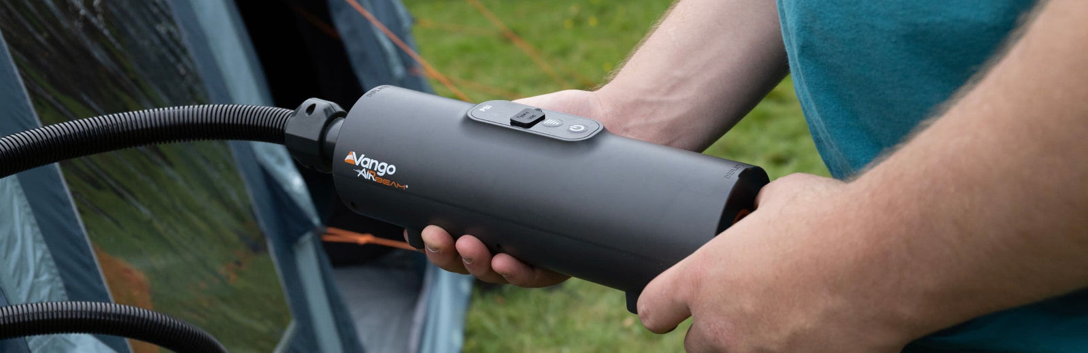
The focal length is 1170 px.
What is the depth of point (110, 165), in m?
1.068
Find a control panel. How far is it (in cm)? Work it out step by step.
Location: (536, 120)
Endpoints: (469, 110), (603, 128)
Apparent size = sqrt((603 - 469)^2 + (128 - 110)^2) = 135 px
True size ≈ 8.8 cm
Distance = focal length * true size / apparent size = 1170 * 8.8 / 135 = 76.3 cm
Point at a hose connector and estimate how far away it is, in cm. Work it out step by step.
Location: (313, 133)
Endpoints: (308, 166), (317, 98)
Apparent size = sqrt((317 - 308)^2 + (166 - 98)^2) = 69 px
True size ≈ 4.8 cm
Distance = focal length * true size / apparent size = 1170 * 4.8 / 69 = 81.4 cm
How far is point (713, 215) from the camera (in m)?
0.681
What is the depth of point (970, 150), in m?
0.568
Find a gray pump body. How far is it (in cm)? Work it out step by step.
Location: (536, 184)
Endpoints: (336, 148), (744, 213)
Apparent size = sqrt((744 - 336)^2 + (213 - 148)^2) = 413 px
True size ≈ 26.0 cm
Distance = focal length * true size / apparent size = 1170 * 26.0 / 413 = 73.7 cm
